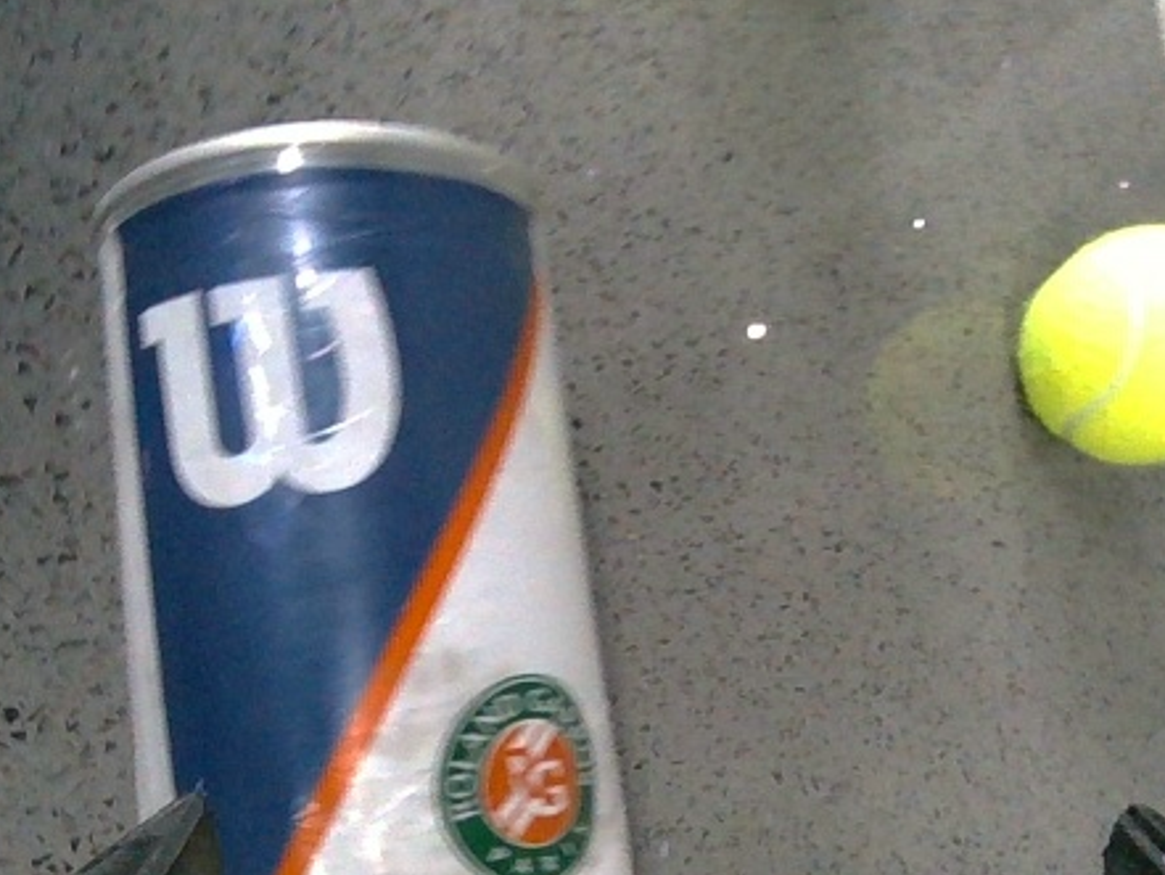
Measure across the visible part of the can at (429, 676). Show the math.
Real size ~ 6.8 cm
Edges: (133, 718), (599, 653)
Apparent size = sqrt((599 - 133)**2 + (718 - 653)**2) = 471 px
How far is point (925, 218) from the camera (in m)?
0.324
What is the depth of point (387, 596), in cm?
13.8
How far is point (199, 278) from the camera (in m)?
0.138
